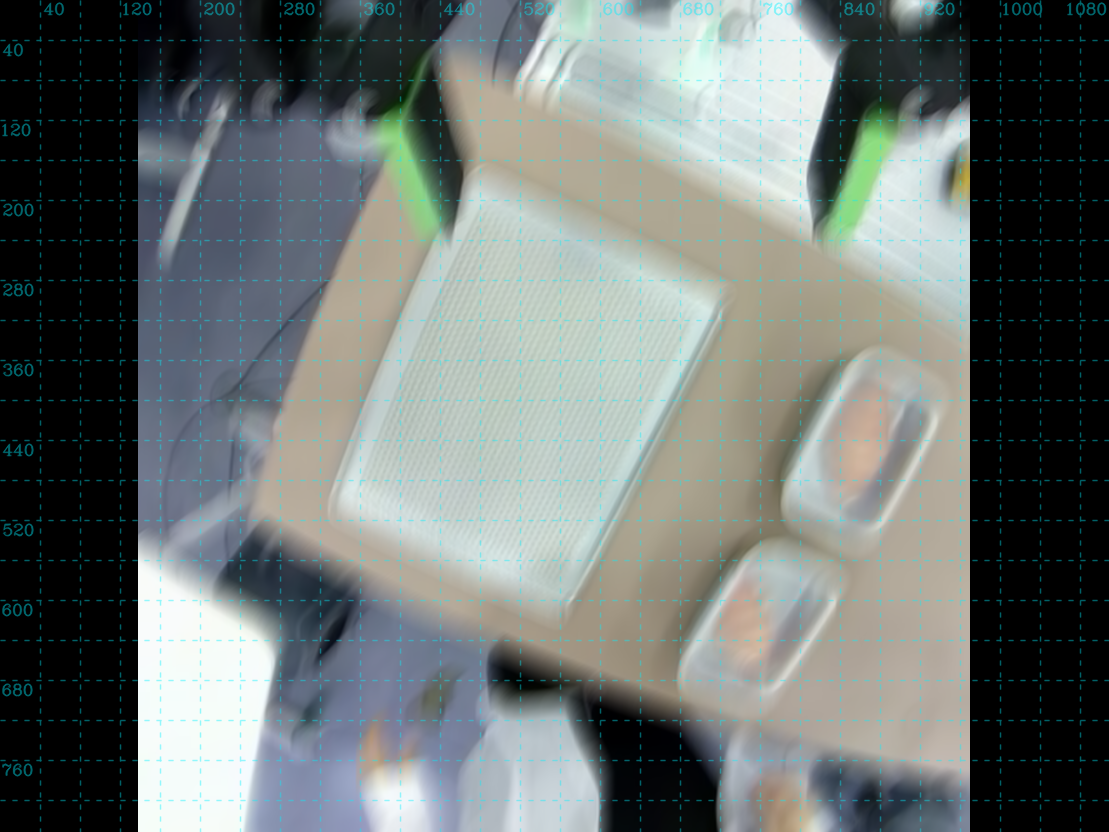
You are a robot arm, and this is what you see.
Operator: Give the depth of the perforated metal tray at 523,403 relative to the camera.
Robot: 67.3 centimetres
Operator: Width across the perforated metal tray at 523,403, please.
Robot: 30.8 centimetres
